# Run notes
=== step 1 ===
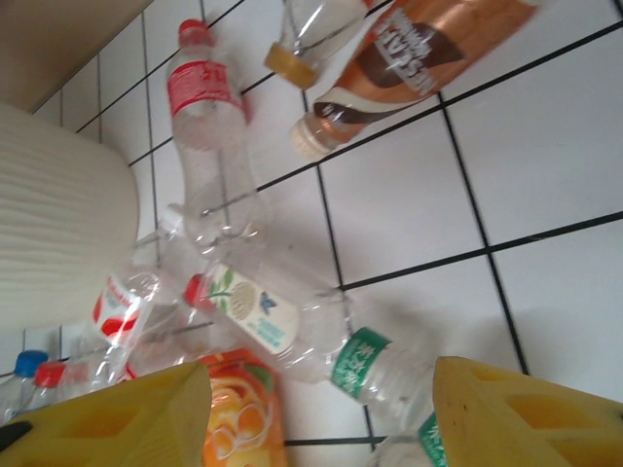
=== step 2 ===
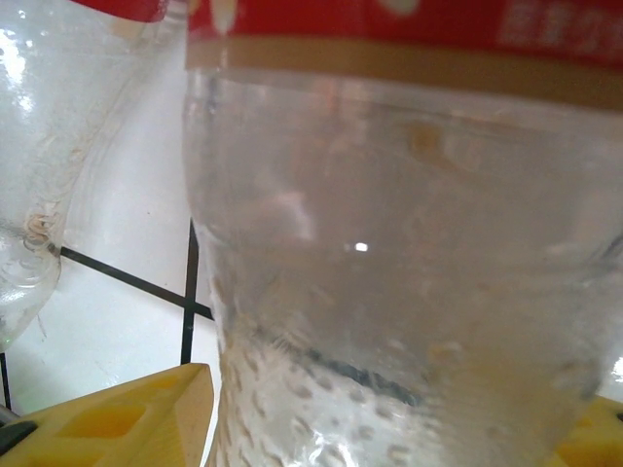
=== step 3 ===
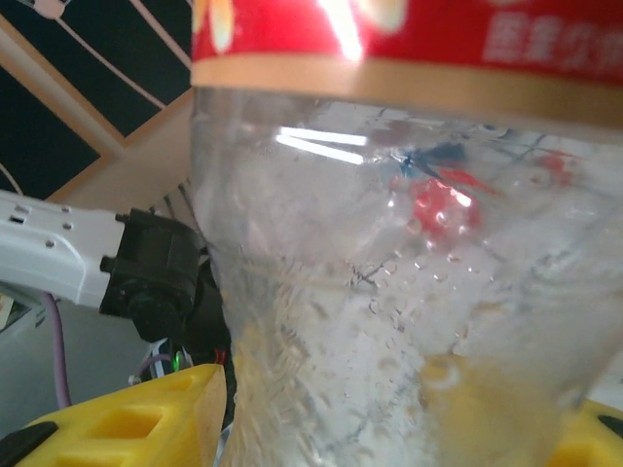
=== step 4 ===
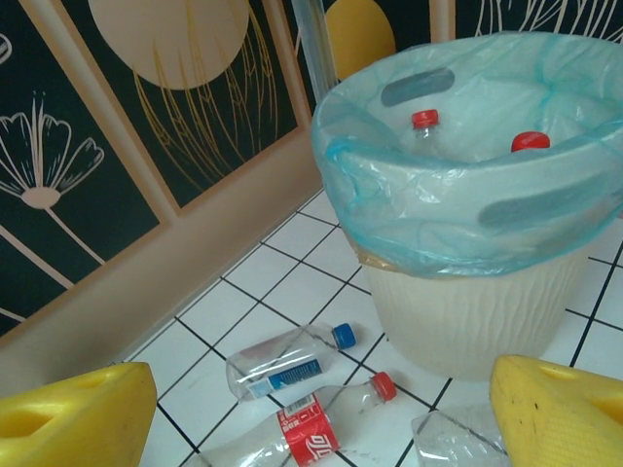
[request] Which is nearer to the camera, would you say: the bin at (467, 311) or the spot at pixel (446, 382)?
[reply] The bin at (467, 311)
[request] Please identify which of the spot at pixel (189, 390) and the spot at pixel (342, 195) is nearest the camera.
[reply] The spot at pixel (342, 195)
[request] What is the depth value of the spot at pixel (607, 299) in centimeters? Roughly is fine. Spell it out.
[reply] Forty-seven centimetres
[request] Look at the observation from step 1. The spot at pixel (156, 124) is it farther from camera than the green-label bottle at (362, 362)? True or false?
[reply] True
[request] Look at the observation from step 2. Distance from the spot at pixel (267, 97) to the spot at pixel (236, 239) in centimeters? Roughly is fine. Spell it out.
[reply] Four centimetres
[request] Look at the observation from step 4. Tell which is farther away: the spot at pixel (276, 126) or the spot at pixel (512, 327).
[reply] The spot at pixel (276, 126)
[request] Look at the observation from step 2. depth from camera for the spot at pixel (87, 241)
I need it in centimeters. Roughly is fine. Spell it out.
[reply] Thirteen centimetres
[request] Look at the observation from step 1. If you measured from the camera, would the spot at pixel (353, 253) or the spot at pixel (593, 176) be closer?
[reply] The spot at pixel (593, 176)
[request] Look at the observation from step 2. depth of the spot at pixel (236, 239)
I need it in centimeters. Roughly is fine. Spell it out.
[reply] Ten centimetres
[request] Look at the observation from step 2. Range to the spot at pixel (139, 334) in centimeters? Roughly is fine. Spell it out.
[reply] Thirteen centimetres
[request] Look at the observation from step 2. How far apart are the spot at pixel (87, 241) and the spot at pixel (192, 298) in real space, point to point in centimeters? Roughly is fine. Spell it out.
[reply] Five centimetres
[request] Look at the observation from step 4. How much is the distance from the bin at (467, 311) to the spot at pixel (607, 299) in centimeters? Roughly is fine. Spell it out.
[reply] Twenty-seven centimetres
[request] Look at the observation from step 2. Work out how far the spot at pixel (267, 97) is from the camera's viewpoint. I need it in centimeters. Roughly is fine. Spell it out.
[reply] Ten centimetres
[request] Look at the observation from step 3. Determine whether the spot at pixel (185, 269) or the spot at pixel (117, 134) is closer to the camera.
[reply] The spot at pixel (185, 269)
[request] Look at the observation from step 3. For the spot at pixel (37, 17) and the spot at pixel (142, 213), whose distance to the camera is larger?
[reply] The spot at pixel (37, 17)
